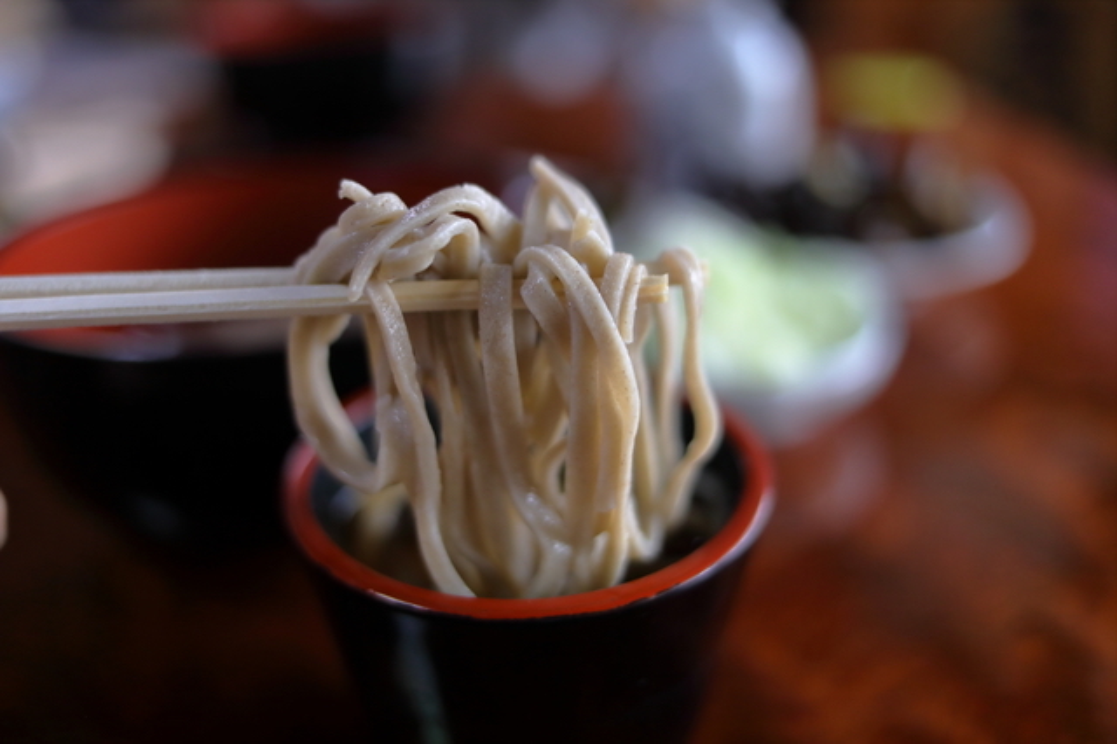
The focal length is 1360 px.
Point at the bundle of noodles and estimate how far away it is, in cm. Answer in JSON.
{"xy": [508, 390], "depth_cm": 23.0}
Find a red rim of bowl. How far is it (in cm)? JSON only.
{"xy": [527, 608], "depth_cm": 21.9}
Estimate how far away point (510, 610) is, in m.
0.219
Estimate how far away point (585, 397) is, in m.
0.227
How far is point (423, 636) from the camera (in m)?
0.224
